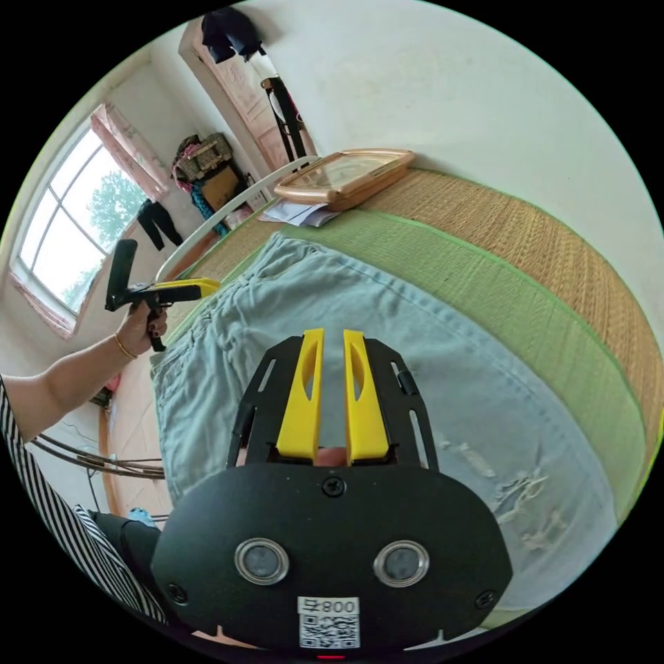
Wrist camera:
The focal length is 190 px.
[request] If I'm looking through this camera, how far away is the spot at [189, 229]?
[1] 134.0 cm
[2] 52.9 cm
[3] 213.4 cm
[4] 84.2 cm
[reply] 3
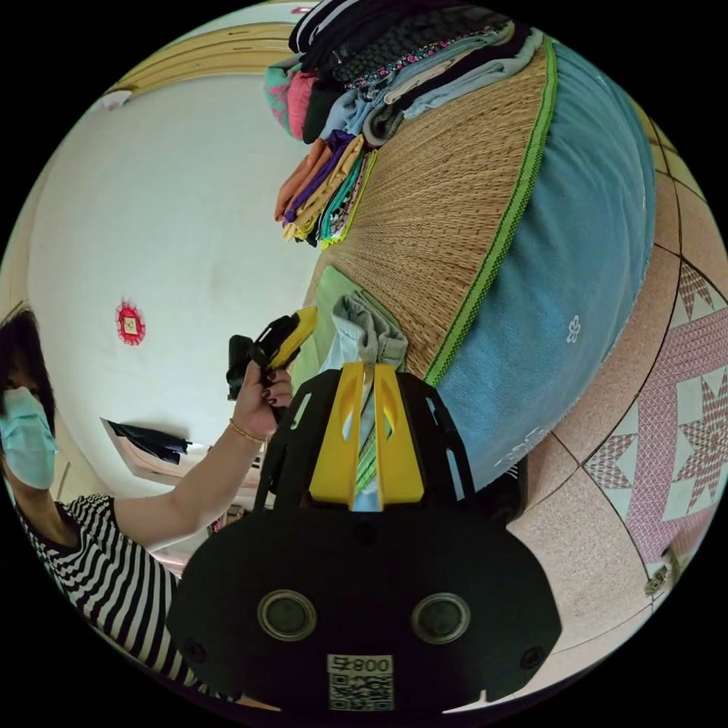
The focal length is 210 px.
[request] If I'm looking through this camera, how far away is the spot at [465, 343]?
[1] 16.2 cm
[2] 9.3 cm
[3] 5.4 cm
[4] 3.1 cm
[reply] 1
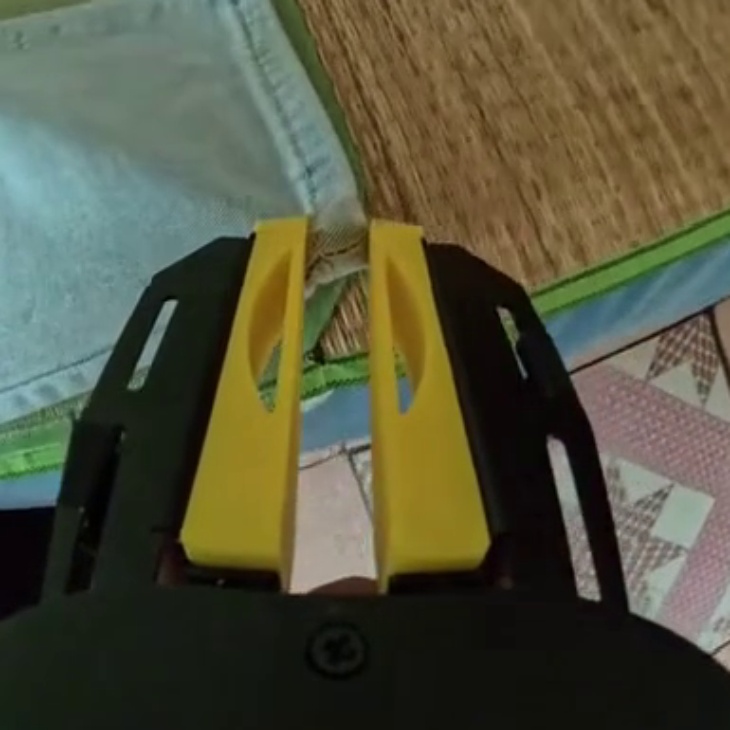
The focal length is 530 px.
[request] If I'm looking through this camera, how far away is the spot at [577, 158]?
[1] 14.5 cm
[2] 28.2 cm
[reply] 2
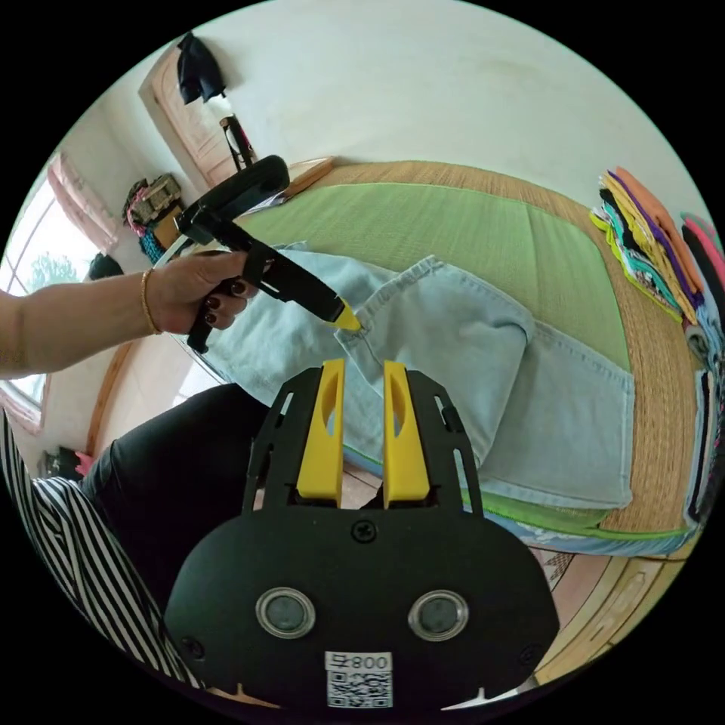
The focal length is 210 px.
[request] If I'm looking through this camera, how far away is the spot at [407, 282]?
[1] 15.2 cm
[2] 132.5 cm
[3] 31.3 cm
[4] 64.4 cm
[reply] 3
